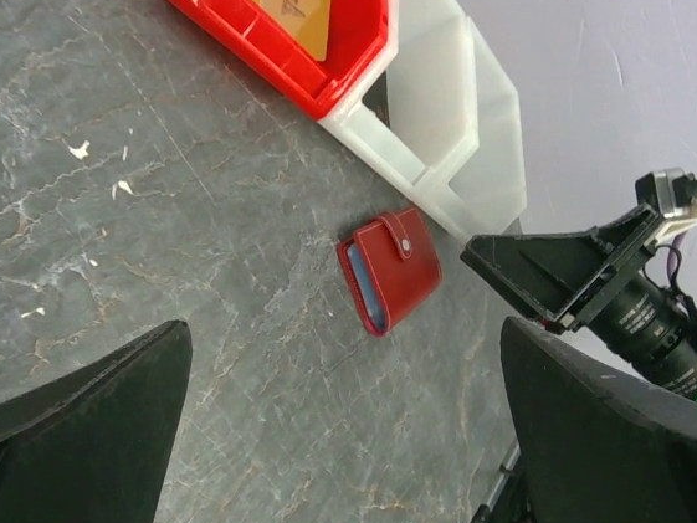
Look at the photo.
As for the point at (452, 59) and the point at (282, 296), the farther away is the point at (452, 59).
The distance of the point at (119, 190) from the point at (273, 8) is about 17.1 centimeters.
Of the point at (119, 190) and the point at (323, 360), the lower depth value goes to the point at (119, 190).
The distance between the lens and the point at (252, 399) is 29.4 centimeters.
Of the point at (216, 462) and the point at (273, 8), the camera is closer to the point at (216, 462).
